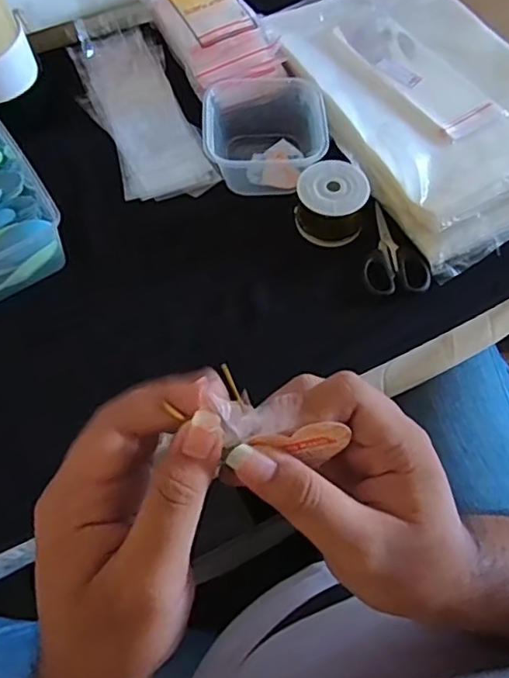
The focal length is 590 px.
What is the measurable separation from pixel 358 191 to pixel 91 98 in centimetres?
32.5

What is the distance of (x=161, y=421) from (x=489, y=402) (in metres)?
0.44

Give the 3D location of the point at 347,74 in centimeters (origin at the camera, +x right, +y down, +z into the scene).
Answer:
(10.2, -29.0, 63.6)

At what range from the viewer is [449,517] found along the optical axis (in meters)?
0.25

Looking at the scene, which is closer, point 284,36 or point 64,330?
point 64,330

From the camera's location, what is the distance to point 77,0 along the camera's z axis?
0.67 m

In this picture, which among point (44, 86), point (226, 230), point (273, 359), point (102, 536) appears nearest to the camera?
point (102, 536)

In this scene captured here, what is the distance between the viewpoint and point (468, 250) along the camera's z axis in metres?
0.55

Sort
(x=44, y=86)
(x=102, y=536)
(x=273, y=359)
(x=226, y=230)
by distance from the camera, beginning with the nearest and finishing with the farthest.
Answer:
(x=102, y=536) < (x=273, y=359) < (x=226, y=230) < (x=44, y=86)

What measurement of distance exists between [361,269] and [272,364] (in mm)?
131

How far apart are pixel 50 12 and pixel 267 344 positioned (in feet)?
1.53

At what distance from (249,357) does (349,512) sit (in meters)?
0.30

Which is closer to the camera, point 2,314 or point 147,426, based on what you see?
point 147,426

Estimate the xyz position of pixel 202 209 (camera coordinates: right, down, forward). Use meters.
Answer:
(-0.052, -0.131, 0.594)

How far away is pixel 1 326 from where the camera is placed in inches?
21.80

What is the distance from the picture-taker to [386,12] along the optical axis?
68.7 cm

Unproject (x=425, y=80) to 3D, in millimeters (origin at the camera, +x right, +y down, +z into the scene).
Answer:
(189, -286, 634)

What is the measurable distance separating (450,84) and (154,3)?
34.6cm

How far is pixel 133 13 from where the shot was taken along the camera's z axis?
26.59 inches

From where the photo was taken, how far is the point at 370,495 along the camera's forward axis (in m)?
0.25

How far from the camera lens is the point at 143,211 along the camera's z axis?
59.6 centimetres

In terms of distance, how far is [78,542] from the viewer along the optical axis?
0.746ft

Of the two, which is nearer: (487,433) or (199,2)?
(487,433)
